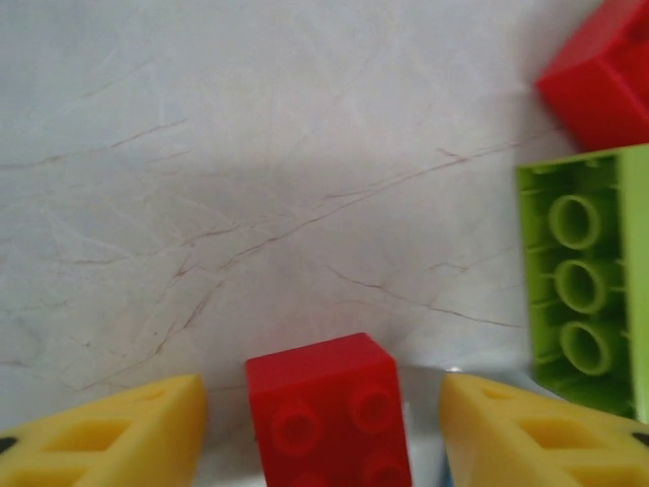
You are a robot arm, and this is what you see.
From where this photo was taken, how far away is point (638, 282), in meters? 0.082 m
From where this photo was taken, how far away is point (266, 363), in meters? 0.092 m
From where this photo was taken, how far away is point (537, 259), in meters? 0.110 m
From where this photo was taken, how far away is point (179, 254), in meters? 0.091 m
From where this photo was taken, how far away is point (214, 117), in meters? 0.091 m
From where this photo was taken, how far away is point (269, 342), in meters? 0.097 m
